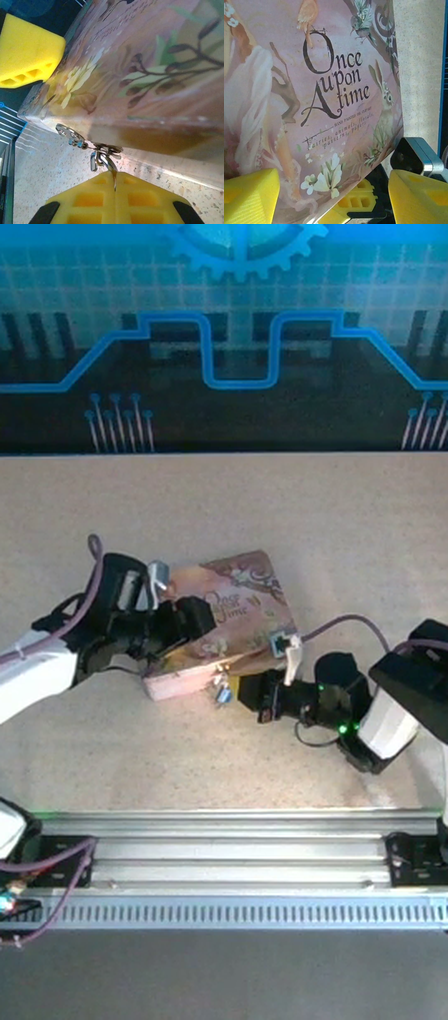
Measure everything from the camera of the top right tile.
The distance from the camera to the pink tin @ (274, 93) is 98mm.
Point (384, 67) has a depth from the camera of 176mm.
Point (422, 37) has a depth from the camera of 470mm.
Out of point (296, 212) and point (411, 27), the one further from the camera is point (411, 27).
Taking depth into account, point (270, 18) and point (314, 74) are 40mm apart.
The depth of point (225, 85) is 80mm.
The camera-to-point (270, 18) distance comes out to 94mm.
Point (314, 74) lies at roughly 118mm from the camera.
